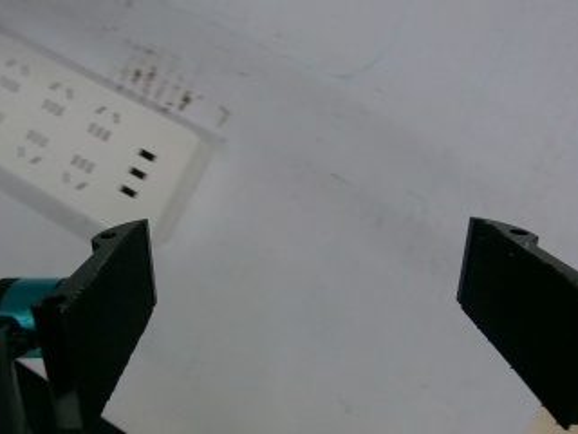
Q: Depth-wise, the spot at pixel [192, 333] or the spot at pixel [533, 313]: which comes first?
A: spot at pixel [533, 313]
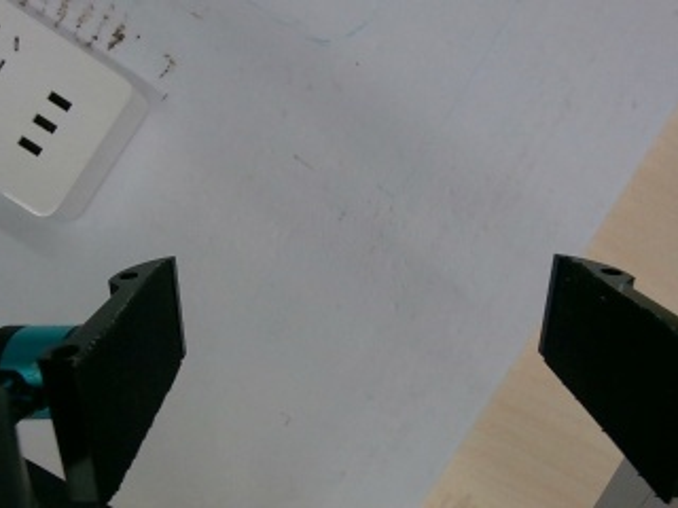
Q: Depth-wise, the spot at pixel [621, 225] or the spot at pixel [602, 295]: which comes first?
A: spot at pixel [602, 295]
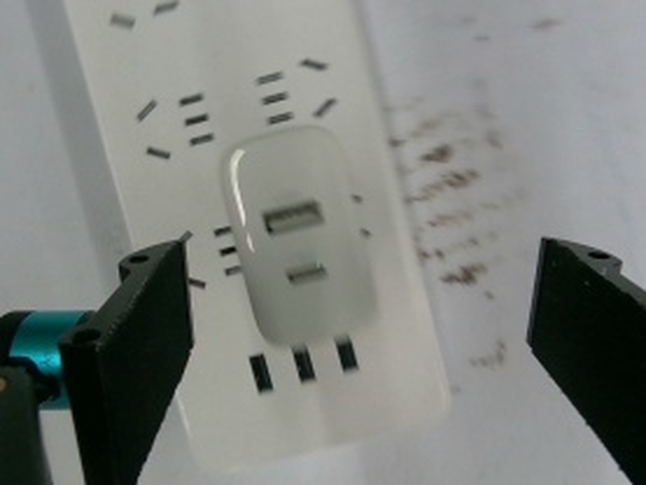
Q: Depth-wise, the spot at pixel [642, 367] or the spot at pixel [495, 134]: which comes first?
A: spot at pixel [642, 367]
